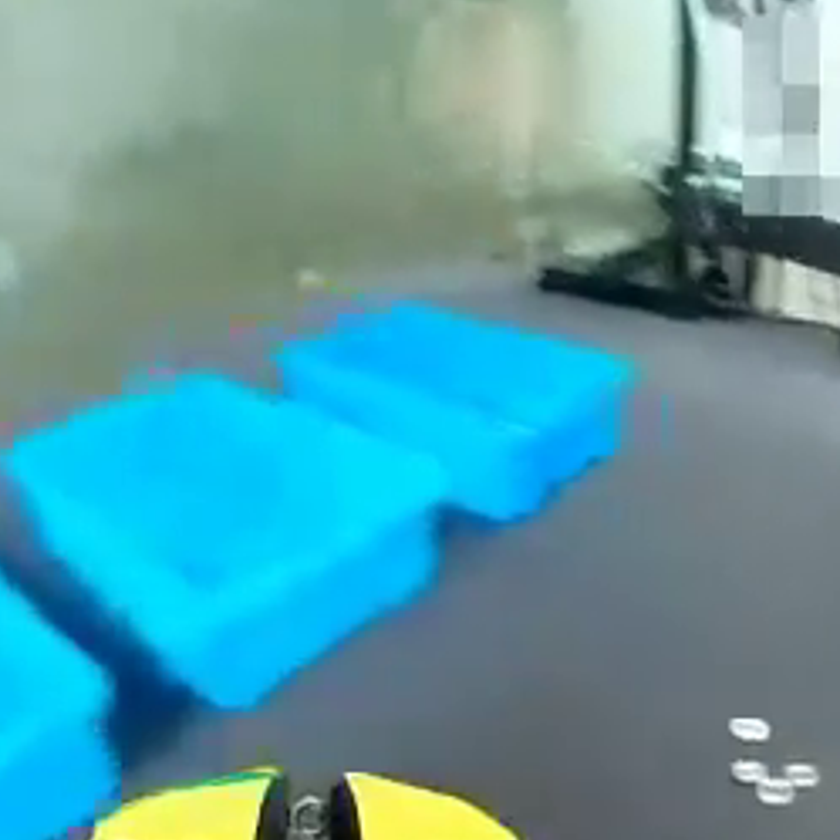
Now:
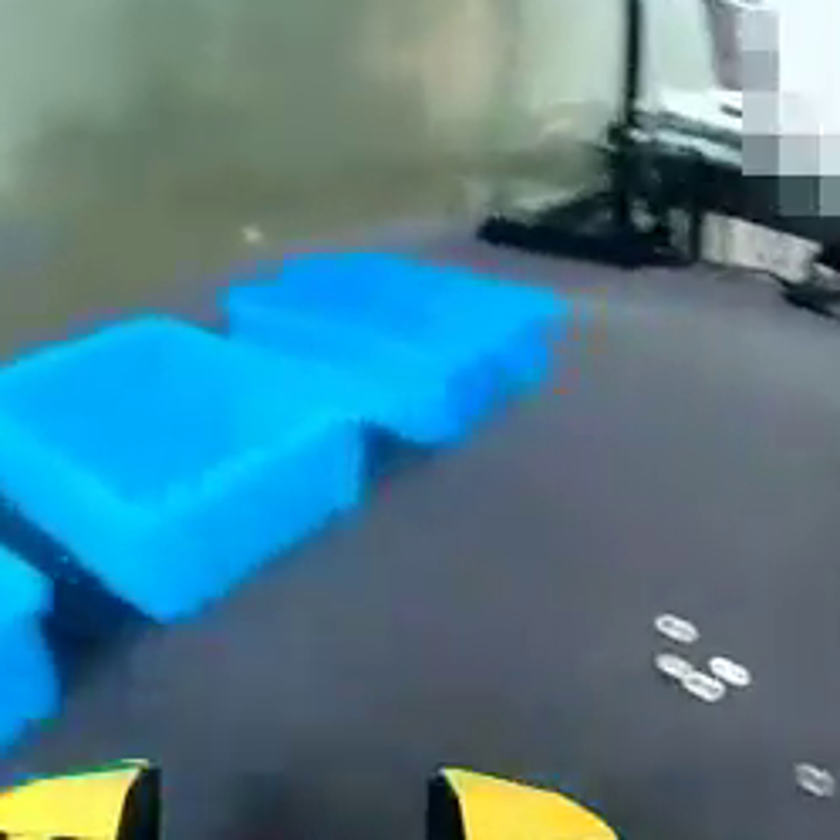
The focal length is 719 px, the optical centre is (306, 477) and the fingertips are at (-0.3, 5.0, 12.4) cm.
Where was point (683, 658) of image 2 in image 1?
[758, 762]
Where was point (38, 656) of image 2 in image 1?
[96, 749]
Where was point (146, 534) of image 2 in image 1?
[211, 620]
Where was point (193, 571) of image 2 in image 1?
[260, 656]
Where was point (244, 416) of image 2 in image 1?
[308, 497]
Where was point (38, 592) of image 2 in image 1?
[96, 687]
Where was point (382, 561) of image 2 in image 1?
[452, 650]
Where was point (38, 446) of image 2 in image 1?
[97, 522]
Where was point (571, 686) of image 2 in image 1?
[643, 791]
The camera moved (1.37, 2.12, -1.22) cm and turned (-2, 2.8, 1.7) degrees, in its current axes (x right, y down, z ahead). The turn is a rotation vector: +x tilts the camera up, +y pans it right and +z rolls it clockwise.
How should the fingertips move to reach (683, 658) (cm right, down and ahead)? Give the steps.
Same point in image 1: (758, 762)
Lens distortion: too large to triangulate
Depth ≈ 21.7 cm
Right of the camera ≈ 13.0 cm
Down from the camera ≈ 6.2 cm
Offset = (right, down, depth) - fingertips = (13.0, 6.2, 21.7) - (-0.3, 5.0, 12.4) = (13.3, 1.2, 9.3) cm
Is that point where the fingertips would close? no
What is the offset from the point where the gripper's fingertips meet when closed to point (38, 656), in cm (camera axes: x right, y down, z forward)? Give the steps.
Same point in image 1: (96, 749)
Lens distortion: too large to triangulate
Depth ≈ 20.1 cm
Right of the camera ≈ -8.1 cm
Down from the camera ≈ 5.4 cm
Offset = (right, down, depth) - fingertips = (-8.1, 5.4, 20.1) - (-0.3, 5.0, 12.4) = (-7.8, 0.4, 7.7) cm
Is that point where the fingertips would close? no
